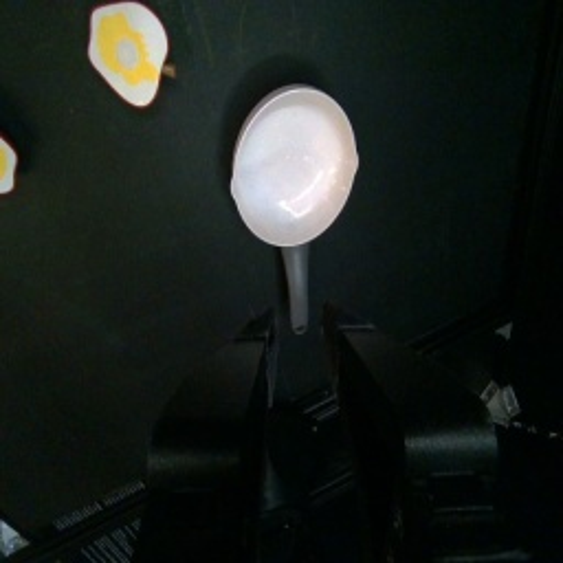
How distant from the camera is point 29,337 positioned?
1.157ft

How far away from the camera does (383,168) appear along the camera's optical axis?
38.1 centimetres

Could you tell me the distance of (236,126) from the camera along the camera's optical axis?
32.4 centimetres

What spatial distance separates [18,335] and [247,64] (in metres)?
0.305

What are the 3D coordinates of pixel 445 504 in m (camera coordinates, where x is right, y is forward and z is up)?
(0.032, 0.068, -0.033)

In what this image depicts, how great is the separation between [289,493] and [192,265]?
0.254m

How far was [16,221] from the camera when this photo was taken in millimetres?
308

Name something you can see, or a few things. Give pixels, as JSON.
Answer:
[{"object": "white spoon", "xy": [293, 168]}]

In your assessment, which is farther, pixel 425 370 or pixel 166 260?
pixel 166 260

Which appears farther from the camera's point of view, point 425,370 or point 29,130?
point 29,130

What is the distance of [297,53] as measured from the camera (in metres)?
0.315

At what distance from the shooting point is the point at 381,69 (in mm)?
339

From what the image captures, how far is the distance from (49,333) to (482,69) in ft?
1.648

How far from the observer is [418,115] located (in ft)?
1.203

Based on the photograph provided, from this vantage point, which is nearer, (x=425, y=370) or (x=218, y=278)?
(x=425, y=370)

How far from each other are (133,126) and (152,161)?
1.08 inches

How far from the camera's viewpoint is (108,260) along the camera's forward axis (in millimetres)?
342

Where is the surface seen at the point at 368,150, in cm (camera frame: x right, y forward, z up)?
(9.3, 36.9, 10.6)
